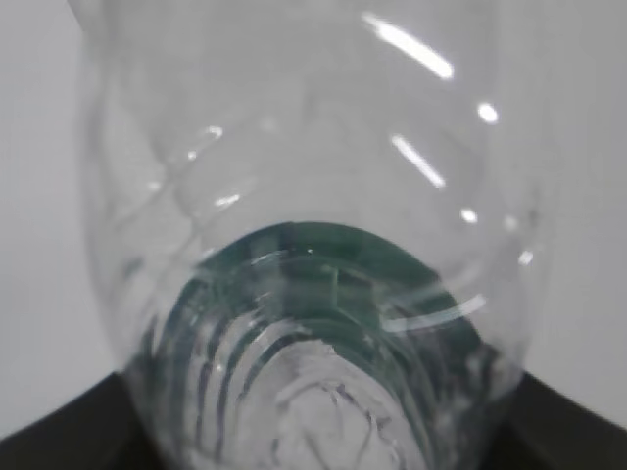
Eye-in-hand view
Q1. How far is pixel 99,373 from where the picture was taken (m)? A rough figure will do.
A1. Maybe 0.38 metres.

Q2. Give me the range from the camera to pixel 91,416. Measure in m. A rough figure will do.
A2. That's 0.07 metres.

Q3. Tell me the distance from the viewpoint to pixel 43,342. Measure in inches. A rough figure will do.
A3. I'd say 14 inches.

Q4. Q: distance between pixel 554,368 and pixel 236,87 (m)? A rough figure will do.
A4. Around 0.33 metres, point to point.

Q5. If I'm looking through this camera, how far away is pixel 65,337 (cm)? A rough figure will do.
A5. Somewhere near 37 centimetres.

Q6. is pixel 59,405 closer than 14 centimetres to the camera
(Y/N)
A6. N.

